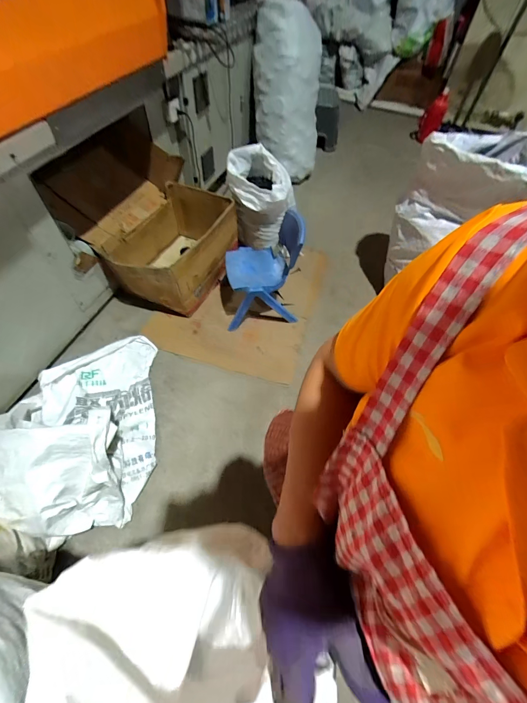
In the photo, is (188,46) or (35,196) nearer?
(35,196)

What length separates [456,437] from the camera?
16.8 centimetres

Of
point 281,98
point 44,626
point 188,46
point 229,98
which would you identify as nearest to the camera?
point 44,626

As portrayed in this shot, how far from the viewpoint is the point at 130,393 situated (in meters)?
1.320

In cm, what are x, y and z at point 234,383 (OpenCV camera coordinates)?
(-12.6, 13.8, 134.4)

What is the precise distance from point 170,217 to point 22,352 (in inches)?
38.13

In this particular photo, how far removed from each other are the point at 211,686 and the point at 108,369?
1.146 meters

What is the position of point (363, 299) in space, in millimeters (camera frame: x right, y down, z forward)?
(516, -267, 1598)

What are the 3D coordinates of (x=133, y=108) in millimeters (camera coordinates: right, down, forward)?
(-541, -1007, 1279)

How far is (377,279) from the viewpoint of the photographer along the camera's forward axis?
1825 millimetres

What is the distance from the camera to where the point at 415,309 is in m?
0.197

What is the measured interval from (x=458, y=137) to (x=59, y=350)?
1923mm

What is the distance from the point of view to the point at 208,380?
4.485 ft

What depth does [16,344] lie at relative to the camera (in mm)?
1167

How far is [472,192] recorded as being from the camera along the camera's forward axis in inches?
41.39

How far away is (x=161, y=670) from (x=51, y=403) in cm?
113.3

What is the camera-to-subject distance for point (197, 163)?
1.781 m

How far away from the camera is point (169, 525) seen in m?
1.072

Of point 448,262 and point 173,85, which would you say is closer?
point 448,262

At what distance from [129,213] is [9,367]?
34.22 inches

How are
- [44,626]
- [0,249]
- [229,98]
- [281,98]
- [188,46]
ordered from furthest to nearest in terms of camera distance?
[229,98] → [281,98] → [188,46] → [0,249] → [44,626]

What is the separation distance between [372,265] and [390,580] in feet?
6.128

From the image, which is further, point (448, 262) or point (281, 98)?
point (281, 98)
